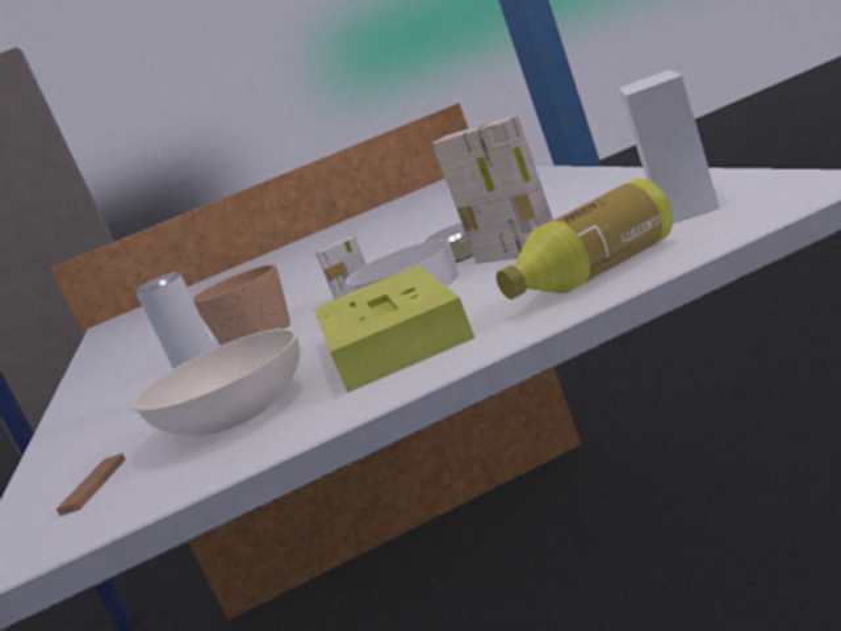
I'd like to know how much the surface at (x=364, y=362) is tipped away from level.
90 deg
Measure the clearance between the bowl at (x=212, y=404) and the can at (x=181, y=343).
2.3 inches
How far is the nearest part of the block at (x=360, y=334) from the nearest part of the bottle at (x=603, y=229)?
1.6 inches
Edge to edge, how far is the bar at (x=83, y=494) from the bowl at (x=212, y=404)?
1.7 inches
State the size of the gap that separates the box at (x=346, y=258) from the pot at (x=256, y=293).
2.2 inches
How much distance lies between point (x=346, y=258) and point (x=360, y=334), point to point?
14.5 inches
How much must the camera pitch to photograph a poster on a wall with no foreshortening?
15 deg
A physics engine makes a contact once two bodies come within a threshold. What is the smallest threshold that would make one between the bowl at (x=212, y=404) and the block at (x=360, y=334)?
1.0 inches
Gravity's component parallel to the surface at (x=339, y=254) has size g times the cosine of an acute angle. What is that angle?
0 deg
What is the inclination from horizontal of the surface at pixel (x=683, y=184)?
90 deg
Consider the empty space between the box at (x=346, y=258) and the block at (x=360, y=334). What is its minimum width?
6.7 inches
